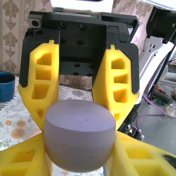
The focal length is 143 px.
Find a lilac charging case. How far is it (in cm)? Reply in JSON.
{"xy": [80, 136], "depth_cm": 6.1}
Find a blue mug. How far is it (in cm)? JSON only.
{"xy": [2, 86], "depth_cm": 48.4}
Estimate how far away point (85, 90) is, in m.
0.814
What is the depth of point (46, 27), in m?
0.115
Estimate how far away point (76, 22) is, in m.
0.111
